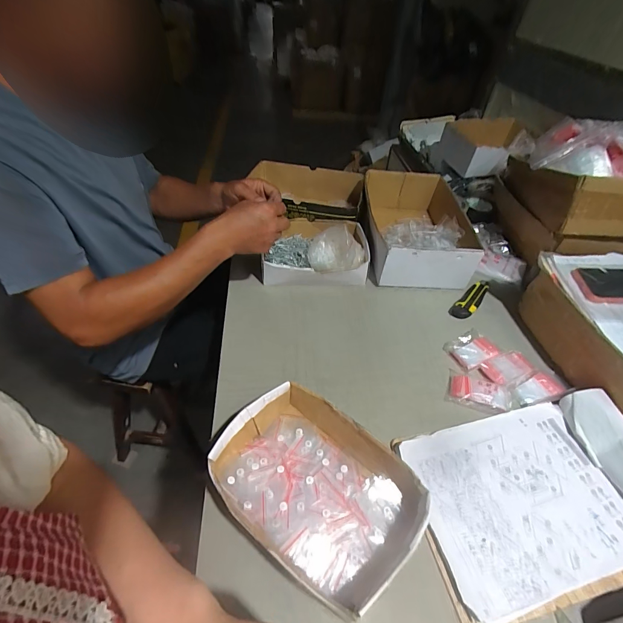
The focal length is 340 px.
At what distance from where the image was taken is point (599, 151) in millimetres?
666

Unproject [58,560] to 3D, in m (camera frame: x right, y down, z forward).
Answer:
(-0.156, 0.154, 0.210)

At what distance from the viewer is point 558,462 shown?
49.1 cm

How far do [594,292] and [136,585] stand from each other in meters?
0.730

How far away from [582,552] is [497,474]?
11.4cm

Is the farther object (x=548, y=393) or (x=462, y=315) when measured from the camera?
(x=462, y=315)

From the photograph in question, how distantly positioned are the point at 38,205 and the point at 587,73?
125.8cm

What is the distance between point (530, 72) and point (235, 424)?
122.9 cm

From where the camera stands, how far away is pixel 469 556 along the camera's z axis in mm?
410

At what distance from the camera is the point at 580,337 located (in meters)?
0.560

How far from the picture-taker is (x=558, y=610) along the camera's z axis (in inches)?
15.24

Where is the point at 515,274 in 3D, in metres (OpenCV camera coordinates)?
(0.458, -0.084, 0.768)

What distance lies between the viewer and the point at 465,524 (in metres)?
0.435

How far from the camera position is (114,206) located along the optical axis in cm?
70.9

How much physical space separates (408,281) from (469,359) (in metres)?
0.200

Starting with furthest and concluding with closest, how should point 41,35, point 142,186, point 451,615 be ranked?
point 142,186 → point 41,35 → point 451,615

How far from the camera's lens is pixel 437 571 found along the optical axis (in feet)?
1.310

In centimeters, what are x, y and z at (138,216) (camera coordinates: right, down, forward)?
(-41.1, -22.6, 81.0)

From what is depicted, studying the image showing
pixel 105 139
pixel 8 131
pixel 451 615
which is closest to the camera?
pixel 451 615

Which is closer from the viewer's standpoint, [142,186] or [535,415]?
[535,415]

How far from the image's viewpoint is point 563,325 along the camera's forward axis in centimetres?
59.3

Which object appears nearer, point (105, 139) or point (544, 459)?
point (544, 459)

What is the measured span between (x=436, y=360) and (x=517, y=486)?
223mm
